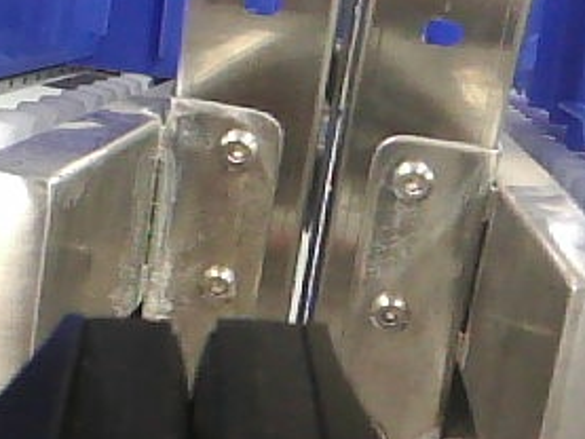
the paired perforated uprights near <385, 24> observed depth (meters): 0.32
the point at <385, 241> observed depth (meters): 0.34
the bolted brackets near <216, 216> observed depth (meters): 0.35
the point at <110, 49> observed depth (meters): 0.69
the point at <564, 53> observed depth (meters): 0.71
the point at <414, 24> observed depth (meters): 0.32
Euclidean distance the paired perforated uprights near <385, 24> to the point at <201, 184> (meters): 0.08
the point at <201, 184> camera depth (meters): 0.35
